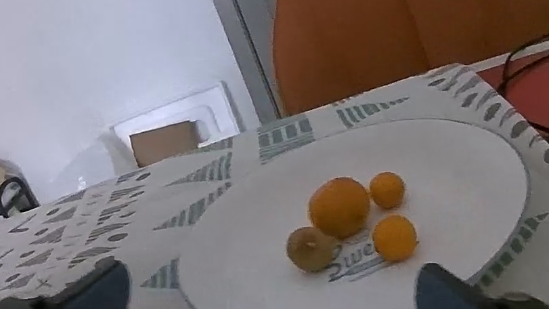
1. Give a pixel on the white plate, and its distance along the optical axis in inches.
(x=459, y=174), 11.6 in
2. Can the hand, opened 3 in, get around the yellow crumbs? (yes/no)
not in view
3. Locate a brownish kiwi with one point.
(x=310, y=250)
